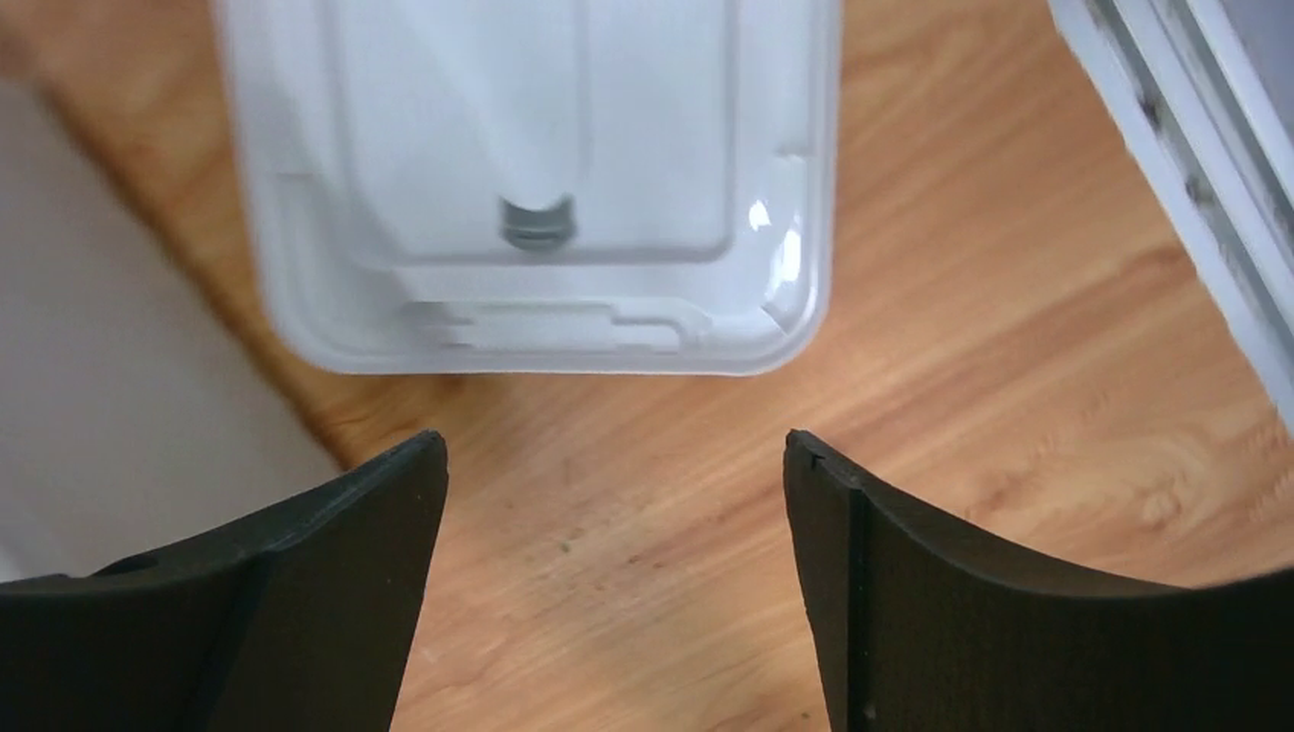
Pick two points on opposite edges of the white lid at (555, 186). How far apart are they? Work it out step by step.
True size ≈ 23.5 cm
Endpoints: (244, 186), (832, 186)
Apparent size = 832 − 244 = 588 px
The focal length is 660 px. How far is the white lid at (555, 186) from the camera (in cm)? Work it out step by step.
Depth = focal length × true size ÷ apparent size = 660 × 23.5 ÷ 588 = 26.4 cm
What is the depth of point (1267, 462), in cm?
25.3
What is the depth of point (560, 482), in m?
0.28
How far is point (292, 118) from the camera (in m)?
0.26
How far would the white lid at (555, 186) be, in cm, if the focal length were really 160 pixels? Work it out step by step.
Depth = focal length × true size ÷ apparent size = 160 × 23.5 ÷ 588 = 6.4 cm
